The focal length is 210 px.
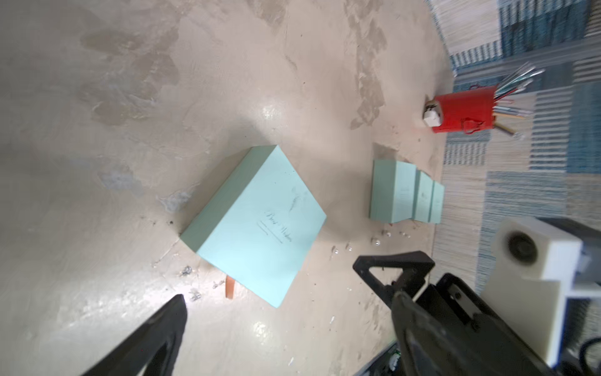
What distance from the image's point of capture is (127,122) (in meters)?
0.12

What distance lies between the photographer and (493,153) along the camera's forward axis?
1.995 ft

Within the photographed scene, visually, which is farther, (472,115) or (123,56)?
(472,115)

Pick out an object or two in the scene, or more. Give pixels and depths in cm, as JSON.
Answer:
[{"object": "floor", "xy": [292, 97], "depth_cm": 21.1}]

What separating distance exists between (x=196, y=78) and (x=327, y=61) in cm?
15.7

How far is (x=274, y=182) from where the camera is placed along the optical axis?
162mm

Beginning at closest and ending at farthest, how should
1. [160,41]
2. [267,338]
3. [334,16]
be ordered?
[160,41] → [267,338] → [334,16]

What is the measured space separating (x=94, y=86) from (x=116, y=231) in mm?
78

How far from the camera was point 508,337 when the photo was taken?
151mm

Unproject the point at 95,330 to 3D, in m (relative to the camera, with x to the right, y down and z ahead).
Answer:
(-0.114, 0.081, 0.122)

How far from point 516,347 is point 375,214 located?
0.673 feet

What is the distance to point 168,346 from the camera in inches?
3.10

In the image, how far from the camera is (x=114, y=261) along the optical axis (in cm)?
12.6

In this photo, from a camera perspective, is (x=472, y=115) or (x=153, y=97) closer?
(x=153, y=97)

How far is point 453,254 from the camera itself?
0.64 metres

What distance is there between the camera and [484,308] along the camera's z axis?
18.1 centimetres

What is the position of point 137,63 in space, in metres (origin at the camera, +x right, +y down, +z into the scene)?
(-0.092, -0.067, 0.126)

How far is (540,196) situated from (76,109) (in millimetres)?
864
